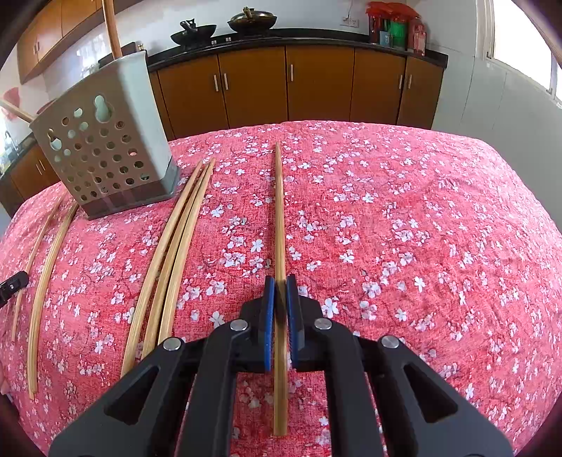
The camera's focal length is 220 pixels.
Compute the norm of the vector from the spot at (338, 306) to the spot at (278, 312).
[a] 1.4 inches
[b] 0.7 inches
a

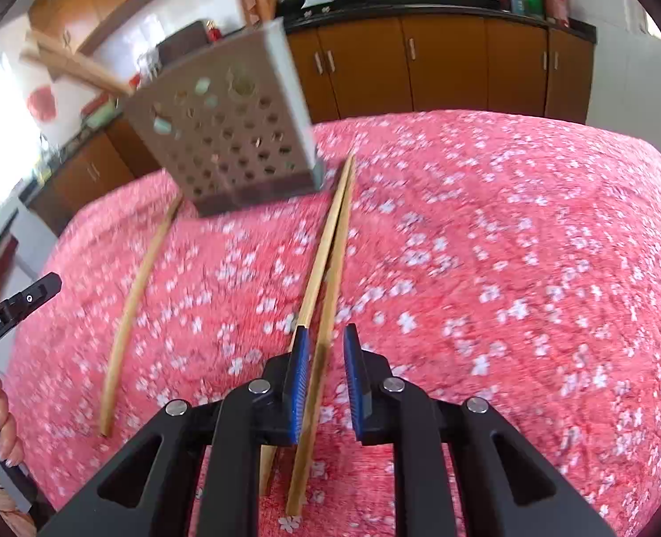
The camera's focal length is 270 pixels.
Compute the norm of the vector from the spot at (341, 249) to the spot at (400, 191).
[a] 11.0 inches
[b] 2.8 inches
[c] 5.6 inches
b

